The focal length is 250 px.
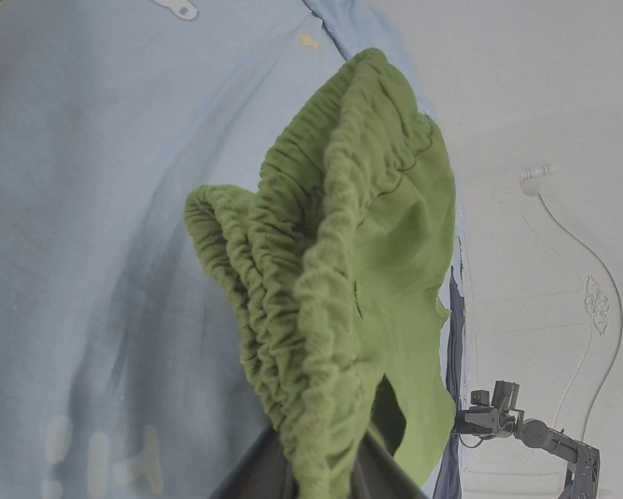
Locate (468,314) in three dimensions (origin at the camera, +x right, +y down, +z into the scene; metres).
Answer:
(0.658, 0.258, 0.922)

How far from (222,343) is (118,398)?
5.1cm

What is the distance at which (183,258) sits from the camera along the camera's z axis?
10.4 cm

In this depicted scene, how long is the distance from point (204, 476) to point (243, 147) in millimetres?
176

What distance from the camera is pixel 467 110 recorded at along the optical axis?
1.328 m

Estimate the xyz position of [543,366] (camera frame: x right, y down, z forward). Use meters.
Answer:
(0.843, 0.394, 0.639)

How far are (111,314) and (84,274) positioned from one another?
0.017m

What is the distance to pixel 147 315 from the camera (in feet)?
0.279

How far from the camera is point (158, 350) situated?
84 mm

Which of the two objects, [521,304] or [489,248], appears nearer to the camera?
[521,304]

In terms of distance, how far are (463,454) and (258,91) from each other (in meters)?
1.146

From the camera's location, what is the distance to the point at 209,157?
126mm

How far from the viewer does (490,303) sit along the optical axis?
884mm

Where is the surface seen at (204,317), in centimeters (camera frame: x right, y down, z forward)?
(-4.8, 3.0, 10.5)

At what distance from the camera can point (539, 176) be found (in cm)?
97.5

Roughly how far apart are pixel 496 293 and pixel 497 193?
52.9 cm

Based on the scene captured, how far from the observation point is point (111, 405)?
6.3 cm

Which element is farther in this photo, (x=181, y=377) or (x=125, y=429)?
(x=181, y=377)

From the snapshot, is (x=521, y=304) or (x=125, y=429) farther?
(x=521, y=304)

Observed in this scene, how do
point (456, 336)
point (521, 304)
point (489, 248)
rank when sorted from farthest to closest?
point (489, 248) > point (521, 304) > point (456, 336)

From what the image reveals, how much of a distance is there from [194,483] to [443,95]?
179.3 centimetres

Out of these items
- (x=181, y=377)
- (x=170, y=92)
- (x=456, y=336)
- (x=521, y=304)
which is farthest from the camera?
(x=521, y=304)

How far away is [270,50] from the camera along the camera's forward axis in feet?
0.645
